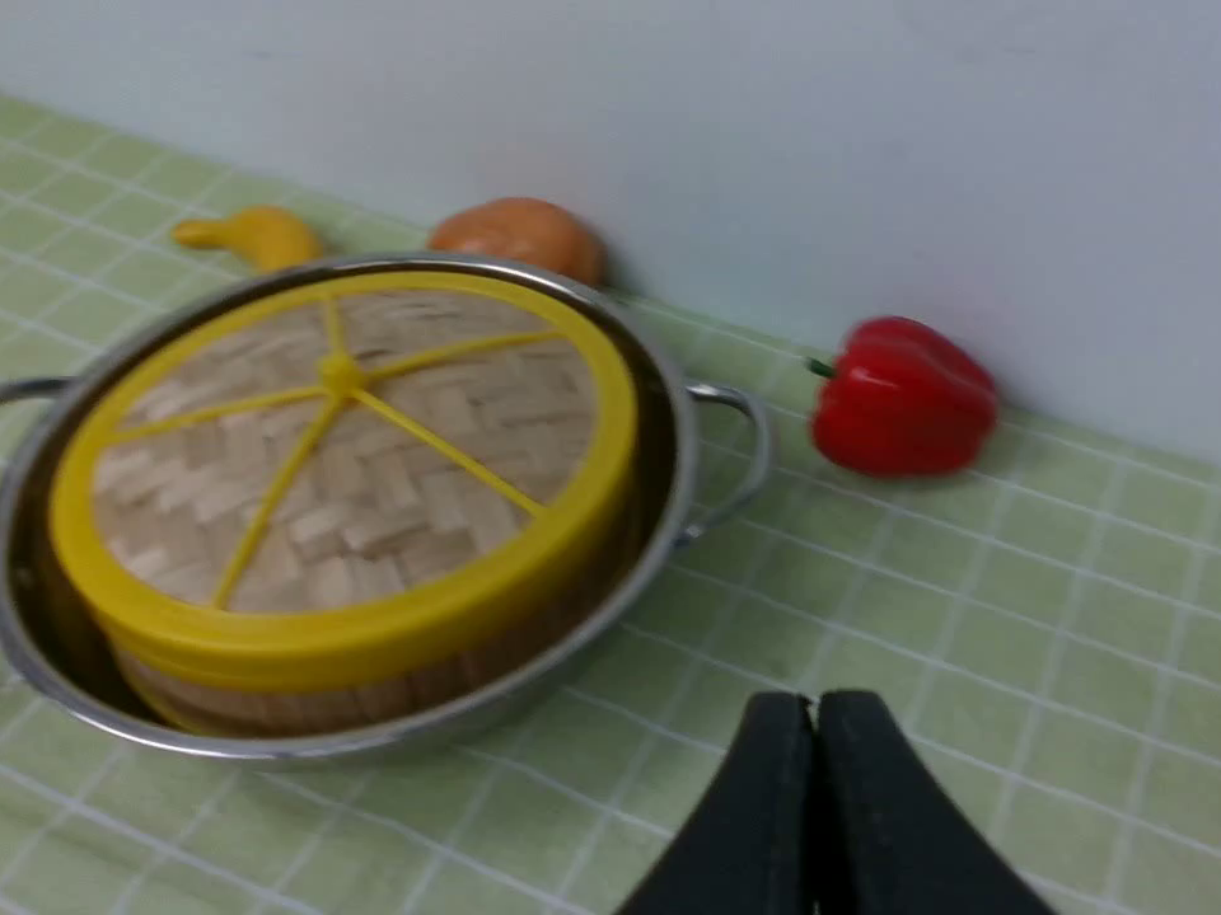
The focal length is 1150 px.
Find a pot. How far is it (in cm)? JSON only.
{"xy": [57, 652], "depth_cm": 41.1}
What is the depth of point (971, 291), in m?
0.567
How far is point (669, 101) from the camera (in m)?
0.552
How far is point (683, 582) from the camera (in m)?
0.524
